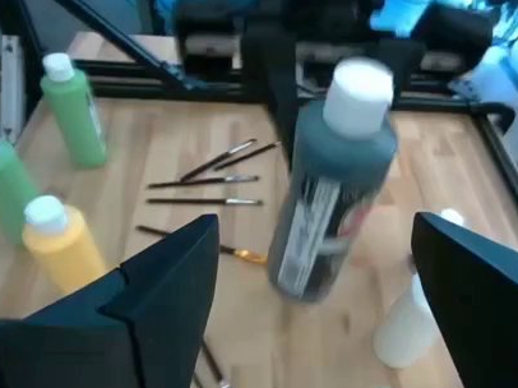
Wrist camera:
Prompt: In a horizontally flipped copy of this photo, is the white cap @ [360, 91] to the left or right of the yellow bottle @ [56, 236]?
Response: left

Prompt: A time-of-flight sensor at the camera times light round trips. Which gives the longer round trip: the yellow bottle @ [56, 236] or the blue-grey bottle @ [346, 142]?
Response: the yellow bottle

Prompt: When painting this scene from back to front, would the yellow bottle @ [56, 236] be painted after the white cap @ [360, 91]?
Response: no

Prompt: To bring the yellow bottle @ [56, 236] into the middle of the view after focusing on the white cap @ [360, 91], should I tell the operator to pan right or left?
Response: left

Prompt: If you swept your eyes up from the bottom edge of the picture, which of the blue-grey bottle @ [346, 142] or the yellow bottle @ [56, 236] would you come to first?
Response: the yellow bottle

